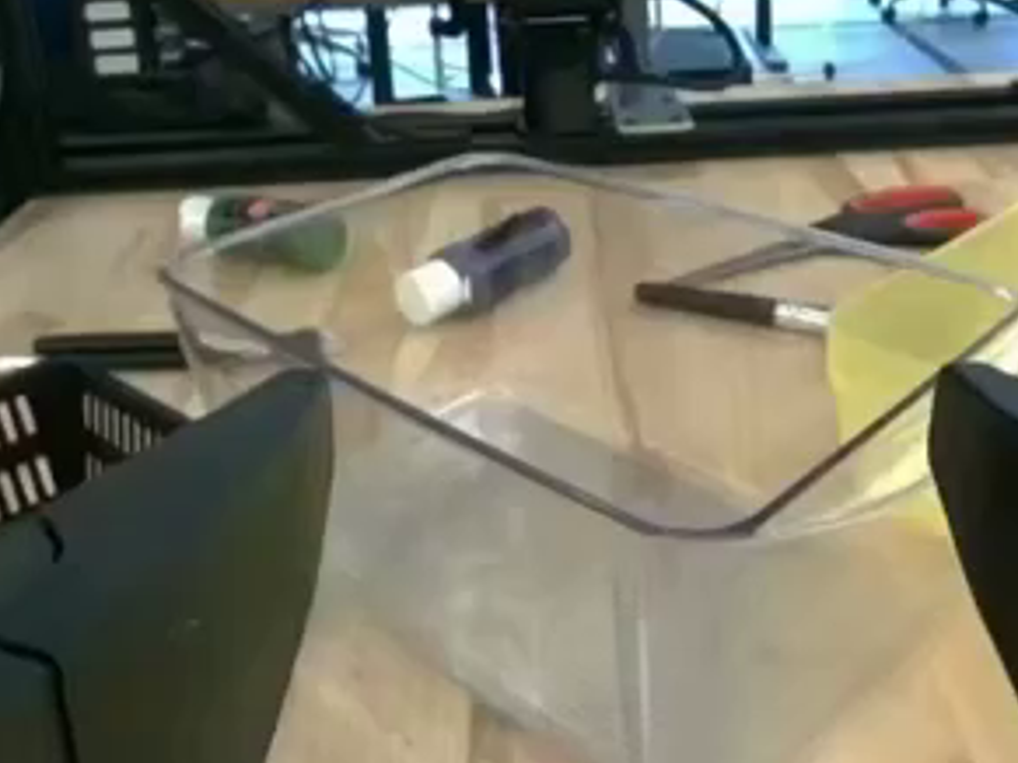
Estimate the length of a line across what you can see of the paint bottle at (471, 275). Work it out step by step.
True size ~ 9.4 cm
Edges: (401, 311), (563, 229)
Apparent size = sqrt((563 - 401)**2 + (311 - 229)**2) = 182 px
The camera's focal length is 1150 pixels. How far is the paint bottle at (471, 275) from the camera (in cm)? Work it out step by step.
Distance = focal length * true size / apparent size = 1150 * 9.4 / 182 = 59.4 cm
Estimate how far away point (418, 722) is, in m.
0.32
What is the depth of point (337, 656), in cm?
34.2
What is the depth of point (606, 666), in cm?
27.9
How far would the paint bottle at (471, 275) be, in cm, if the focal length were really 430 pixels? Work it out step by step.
Distance = focal length * true size / apparent size = 430 * 9.4 / 182 = 22.2 cm
